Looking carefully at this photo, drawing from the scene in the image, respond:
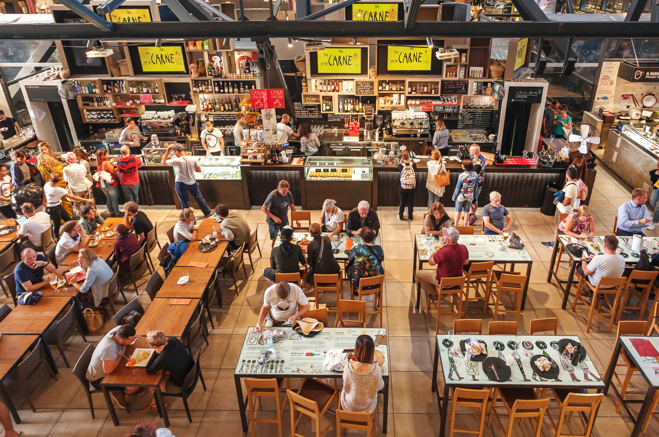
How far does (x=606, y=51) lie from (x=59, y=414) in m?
15.0

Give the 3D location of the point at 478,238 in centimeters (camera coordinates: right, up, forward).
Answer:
(231, -31, 701)

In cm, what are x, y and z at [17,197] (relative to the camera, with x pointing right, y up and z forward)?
(-562, 38, 815)

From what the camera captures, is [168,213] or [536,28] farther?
[168,213]

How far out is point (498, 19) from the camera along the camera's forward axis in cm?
1327

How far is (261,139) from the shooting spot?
31.7 feet

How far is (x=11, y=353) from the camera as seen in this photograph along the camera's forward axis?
5102 millimetres

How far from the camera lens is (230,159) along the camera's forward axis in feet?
31.7

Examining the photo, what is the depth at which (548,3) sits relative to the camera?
1204cm

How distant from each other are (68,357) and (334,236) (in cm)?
403

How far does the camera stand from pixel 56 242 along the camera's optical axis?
8.47 m

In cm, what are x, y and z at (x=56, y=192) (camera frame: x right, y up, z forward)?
(-495, 47, 819)

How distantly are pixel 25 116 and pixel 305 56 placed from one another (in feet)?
28.8

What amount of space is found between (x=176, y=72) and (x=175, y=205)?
3.51 meters

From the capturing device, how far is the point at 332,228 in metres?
7.12

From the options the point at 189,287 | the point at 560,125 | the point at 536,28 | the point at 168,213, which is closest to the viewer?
the point at 536,28

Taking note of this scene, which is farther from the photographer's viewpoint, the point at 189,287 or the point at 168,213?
the point at 168,213

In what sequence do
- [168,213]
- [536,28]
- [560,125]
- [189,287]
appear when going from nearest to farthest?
[536,28] → [189,287] → [168,213] → [560,125]

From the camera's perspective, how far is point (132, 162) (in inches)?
357

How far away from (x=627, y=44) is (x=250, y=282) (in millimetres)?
12622

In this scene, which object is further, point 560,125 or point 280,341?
point 560,125

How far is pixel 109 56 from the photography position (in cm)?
1107

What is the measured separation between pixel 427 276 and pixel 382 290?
681mm
